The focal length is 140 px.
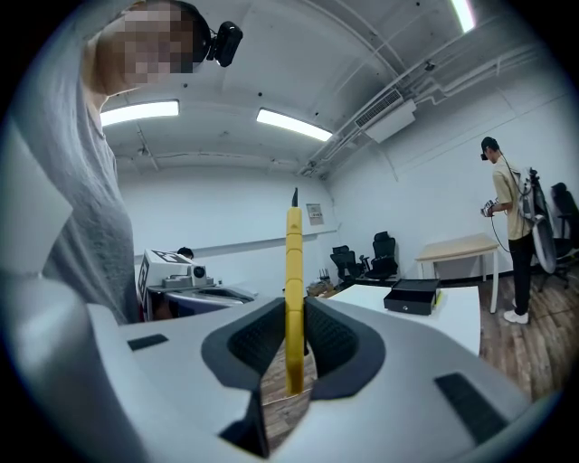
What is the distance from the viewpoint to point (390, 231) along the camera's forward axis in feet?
7.281

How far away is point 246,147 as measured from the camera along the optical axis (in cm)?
233.6

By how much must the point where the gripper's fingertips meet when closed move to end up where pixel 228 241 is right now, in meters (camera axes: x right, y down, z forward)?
(-1.071, 0.188, 2.120)

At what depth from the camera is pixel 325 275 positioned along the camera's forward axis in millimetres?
2953

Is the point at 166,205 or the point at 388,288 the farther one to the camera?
the point at 166,205

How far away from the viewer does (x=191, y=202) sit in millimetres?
2058

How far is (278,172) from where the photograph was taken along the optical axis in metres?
3.002

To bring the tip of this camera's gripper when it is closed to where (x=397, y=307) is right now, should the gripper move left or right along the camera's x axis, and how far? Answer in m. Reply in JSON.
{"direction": "right", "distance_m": 0.497}

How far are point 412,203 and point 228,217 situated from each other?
126.02 inches

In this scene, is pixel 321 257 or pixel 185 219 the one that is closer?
pixel 185 219

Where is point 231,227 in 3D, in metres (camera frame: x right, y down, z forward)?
(-1.055, -0.009, 2.294)

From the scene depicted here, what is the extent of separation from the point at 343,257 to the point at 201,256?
2530mm

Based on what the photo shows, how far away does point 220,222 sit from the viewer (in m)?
2.225

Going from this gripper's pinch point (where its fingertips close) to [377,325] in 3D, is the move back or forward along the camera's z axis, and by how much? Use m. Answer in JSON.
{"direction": "back", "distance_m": 0.035}

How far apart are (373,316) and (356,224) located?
3140 millimetres

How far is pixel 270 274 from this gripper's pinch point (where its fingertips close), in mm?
2549

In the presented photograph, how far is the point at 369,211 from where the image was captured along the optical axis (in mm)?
2578

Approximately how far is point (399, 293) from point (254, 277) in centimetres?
223.9

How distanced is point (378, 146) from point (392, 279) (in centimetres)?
261.4

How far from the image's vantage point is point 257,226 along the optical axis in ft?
8.264

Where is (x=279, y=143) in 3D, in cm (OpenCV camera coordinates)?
(-22.9, -164.3, 239.5)

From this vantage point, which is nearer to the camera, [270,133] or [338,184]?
[270,133]

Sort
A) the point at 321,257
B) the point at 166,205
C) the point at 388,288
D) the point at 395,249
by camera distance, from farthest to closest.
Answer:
the point at 321,257
the point at 395,249
the point at 166,205
the point at 388,288

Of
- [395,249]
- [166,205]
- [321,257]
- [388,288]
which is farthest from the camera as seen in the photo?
[321,257]

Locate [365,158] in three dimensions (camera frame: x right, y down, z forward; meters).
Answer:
(1.572, -1.453, 2.473)

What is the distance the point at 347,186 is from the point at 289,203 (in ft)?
4.744

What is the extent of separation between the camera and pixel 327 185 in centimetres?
358.5
